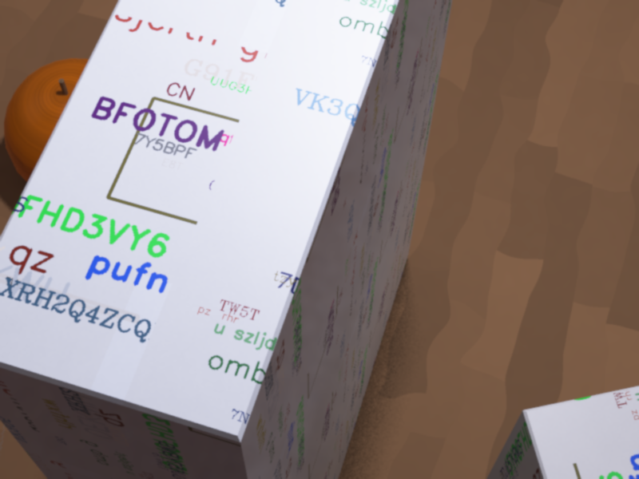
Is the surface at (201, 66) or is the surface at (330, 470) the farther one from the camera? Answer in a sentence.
Ranking the surface at (201, 66) and the surface at (330, 470) by depth, the farther comes out as the surface at (330, 470).
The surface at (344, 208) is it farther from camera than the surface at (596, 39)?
no
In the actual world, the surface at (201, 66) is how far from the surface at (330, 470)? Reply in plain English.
Straight-line distance, the surface at (201, 66) to the surface at (330, 470): 24.8 cm.
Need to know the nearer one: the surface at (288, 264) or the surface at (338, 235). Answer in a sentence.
The nearer to the camera, of the surface at (288, 264) and the surface at (338, 235), is the surface at (288, 264).
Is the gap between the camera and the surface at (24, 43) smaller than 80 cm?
yes
